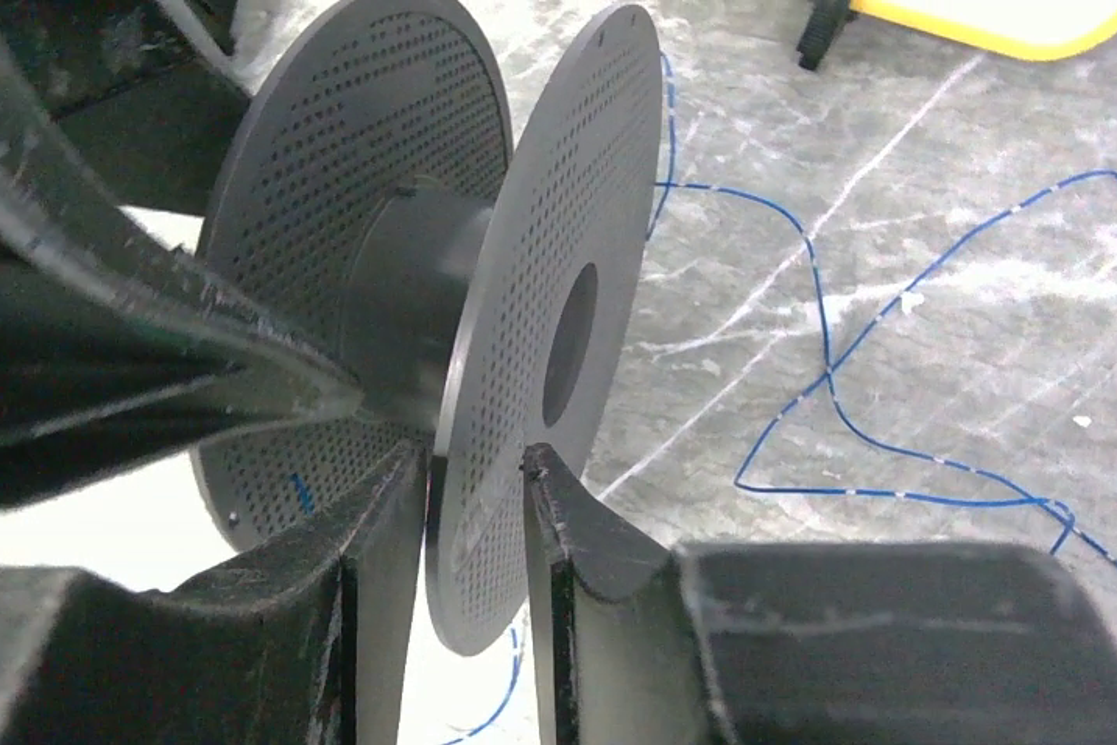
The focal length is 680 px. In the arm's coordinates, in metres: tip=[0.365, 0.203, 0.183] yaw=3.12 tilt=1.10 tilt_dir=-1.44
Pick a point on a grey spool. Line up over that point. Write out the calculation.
Grey spool: pixel (482, 287)
Spot straight below the gripper: (475, 455)
Offset right in the picture ≈ 0.008 m
Offset up in the picture ≈ 0.031 m
Picture right, in the arm's axes = (cos(yaw), sin(yaw)) = (cos(3.12), sin(3.12)) = (-1.000, 0.022)
Picture up, in the arm's axes = (-sin(yaw), cos(yaw)) = (-0.022, -1.000)
Move = offset right · picture right + offset up · picture up = 0.008 · (-1.000, 0.022) + 0.031 · (-0.022, -1.000) = (-0.009, -0.031) m
Target = tip + move = (0.365, 0.203) + (-0.009, -0.031) = (0.356, 0.172) m
Length of the move = √((-0.009)² + (-0.031)²) = 0.032 m
Lined up before moving (within 0.02 m)? 0.032 ≥ 0.02, so no
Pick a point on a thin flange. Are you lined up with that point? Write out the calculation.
Thin flange: pixel (546, 312)
Spot straight below the gripper: (475, 455)
Offset right in the picture ≈ 0.012 m
Offset up in the picture ≈ 0.036 m
Picture right, in the arm's axes = (cos(yaw), sin(yaw)) = (cos(3.12), sin(3.12)) = (-1.000, 0.022)
Picture up, in the arm's axes = (-sin(yaw), cos(yaw)) = (-0.022, -1.000)
Move = offset right · picture right + offset up · picture up = 0.012 · (-1.000, 0.022) + 0.036 · (-0.022, -1.000) = (-0.013, -0.036) m
Target = tip + move = (0.365, 0.203) + (-0.013, -0.036) = (0.352, 0.167) m
Length of the move = √((-0.013)² + (-0.036)²) = 0.038 m
Lined up (within 0.02 m)? 0.038 ≥ 0.02, so no
